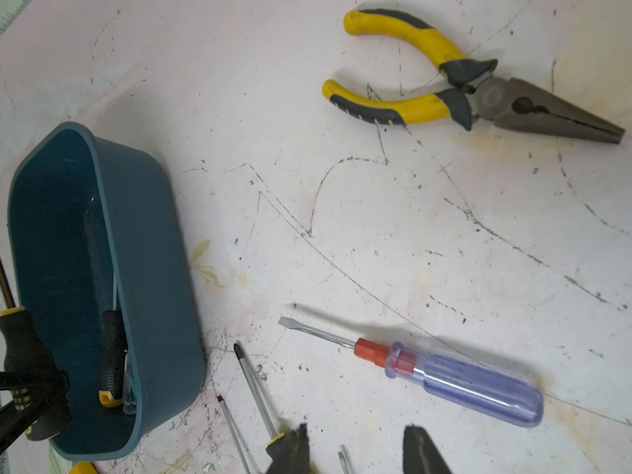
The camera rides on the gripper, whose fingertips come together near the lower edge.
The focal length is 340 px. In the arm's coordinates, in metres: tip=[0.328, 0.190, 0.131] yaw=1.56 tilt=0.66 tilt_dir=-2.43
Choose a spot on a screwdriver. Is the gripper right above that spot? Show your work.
Screwdriver: at (491, 392)
Where the gripper would land: (439, 356)
Offset right in the image ≈ 0.027 m
Offset up in the image ≈ -0.013 m
Image right, in the arm's axes = (cos(yaw), sin(yaw)) = (cos(1.56), sin(1.56)) = (0.011, 1.000)
Image up, in the arm's axes = (-sin(yaw), cos(yaw)) = (-1.000, 0.011)
Move = offset right * image right + offset up * image up = 0.027 * (0.011, 1.000) + (-0.013) * (-1.000, 0.011) = (0.013, 0.027) m
New position = tip + move = (0.328, 0.190) + (0.013, 0.027) = (0.341, 0.217) m
Distance to move = sqrt(0.013^2 + 0.027^2) = 0.030 m
Lined up (within 0.02 m)? 0.030 >= 0.02, so no
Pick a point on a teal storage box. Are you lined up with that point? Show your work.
Teal storage box: at (93, 222)
Where the gripper would land: (439, 356)
Offset right in the image ≈ -0.369 m
Offset up in the image ≈ 0.087 m
Image right, in the arm's axes = (cos(yaw), sin(yaw)) = (cos(1.56), sin(1.56)) = (0.011, 1.000)
Image up, in the arm's axes = (-sin(yaw), cos(yaw)) = (-1.000, 0.011)
Move = offset right * image right + offset up * image up = -0.369 * (0.011, 1.000) + 0.087 * (-1.000, 0.011) = (-0.091, -0.368) m
New position = tip + move = (0.328, 0.190) + (-0.091, -0.368) = (0.237, -0.178) m
Distance to move = sqrt((-0.091)^2 + (-0.368)^2) = 0.379 m
Lined up (within 0.02 m)? 0.379 >= 0.02, so no
